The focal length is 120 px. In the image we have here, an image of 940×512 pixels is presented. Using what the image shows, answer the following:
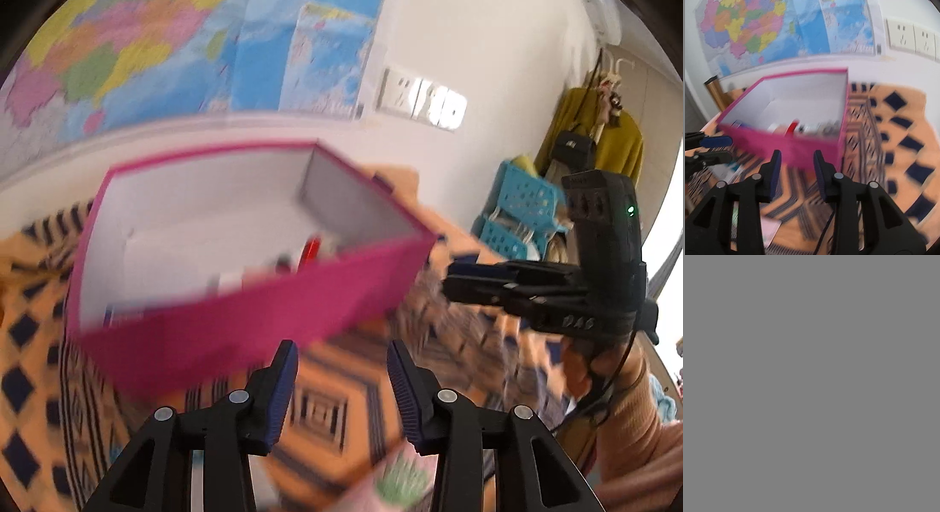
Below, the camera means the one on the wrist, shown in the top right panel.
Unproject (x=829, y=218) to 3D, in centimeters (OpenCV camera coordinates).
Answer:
(3.2, 14.3, 14.9)

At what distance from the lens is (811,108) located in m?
0.362

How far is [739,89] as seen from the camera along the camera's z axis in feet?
1.662

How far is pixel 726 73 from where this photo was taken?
0.498 meters

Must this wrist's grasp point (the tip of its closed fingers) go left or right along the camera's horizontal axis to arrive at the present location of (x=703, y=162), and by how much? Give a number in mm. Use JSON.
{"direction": "left", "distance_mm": 116}

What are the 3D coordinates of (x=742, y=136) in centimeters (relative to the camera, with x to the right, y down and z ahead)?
(-13.6, 1.9, 20.9)

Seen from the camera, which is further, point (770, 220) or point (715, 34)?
point (715, 34)

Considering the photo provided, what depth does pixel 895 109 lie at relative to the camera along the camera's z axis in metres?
0.300

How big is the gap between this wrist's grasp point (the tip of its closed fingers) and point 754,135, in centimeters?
10.1

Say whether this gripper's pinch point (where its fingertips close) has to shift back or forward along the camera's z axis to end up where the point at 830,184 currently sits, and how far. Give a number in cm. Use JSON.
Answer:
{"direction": "back", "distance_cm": 5.4}

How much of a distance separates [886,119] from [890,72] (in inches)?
5.37

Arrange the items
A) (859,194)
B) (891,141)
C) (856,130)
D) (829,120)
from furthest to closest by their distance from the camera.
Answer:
(829,120)
(856,130)
(891,141)
(859,194)

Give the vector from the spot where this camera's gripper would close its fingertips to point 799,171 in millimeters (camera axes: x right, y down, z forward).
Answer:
(-8, 56, 96)

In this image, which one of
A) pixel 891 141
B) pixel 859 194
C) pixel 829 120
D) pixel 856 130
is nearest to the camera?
pixel 859 194

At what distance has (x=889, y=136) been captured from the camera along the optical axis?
24.3 cm

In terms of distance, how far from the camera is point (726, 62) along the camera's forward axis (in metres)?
0.447

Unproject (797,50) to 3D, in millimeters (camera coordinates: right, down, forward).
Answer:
(-40, -245, 326)

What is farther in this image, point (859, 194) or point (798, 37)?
point (798, 37)

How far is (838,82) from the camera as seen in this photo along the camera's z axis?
1.044 ft

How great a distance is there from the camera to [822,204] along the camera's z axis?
16.9 centimetres

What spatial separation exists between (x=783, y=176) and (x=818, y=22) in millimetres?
399

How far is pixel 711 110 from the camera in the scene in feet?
3.188

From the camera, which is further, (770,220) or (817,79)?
(817,79)

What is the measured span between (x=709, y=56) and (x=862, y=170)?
92.8cm

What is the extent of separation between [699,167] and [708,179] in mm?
211

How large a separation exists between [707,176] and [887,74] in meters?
0.595

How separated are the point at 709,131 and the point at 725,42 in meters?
0.441
